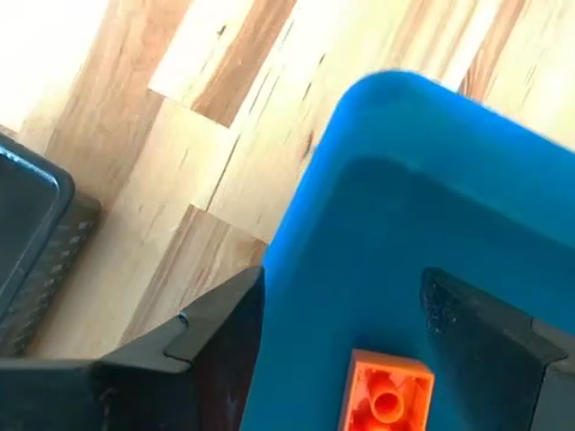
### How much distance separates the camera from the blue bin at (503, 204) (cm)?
17.3 centimeters

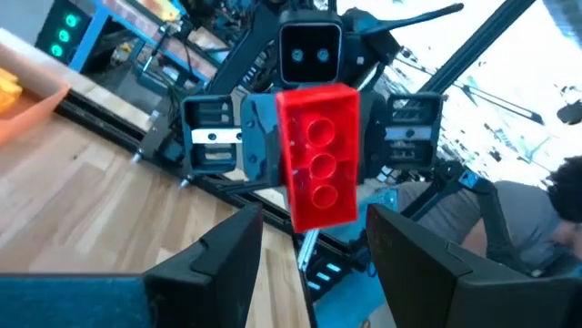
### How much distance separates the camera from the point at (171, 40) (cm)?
142.4 centimeters

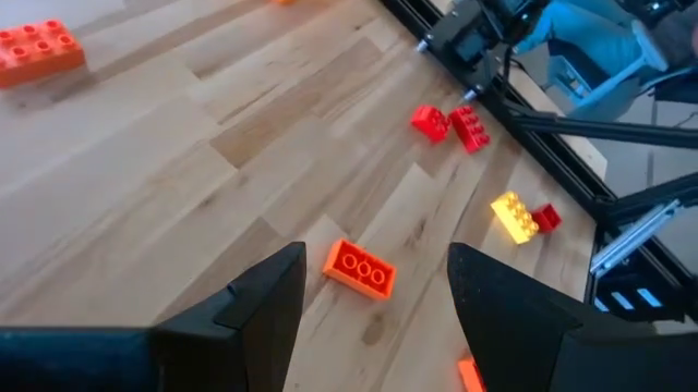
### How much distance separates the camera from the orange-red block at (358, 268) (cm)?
32.7 centimeters

